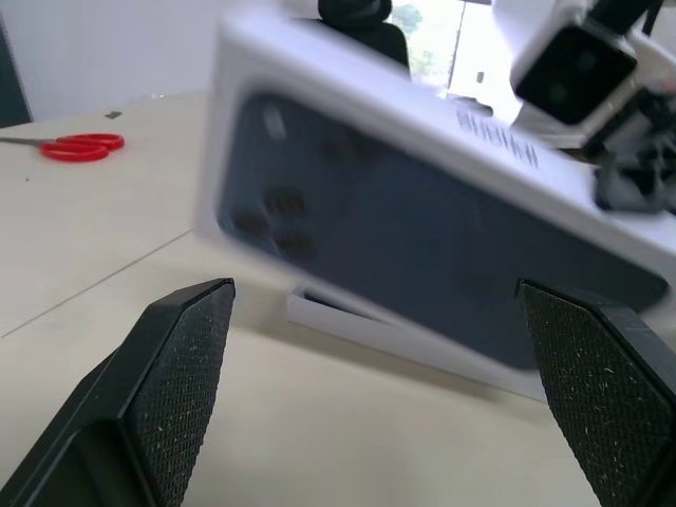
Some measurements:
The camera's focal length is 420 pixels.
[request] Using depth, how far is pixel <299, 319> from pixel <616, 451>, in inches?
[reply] 7.9 in
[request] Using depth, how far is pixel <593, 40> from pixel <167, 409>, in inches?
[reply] 8.5 in
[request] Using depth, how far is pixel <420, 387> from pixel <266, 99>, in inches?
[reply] 6.8 in
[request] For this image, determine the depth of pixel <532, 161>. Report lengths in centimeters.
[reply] 14.5 cm
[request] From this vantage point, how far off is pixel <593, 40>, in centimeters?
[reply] 18.0 cm
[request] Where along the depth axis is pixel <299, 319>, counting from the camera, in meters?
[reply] 0.255 m
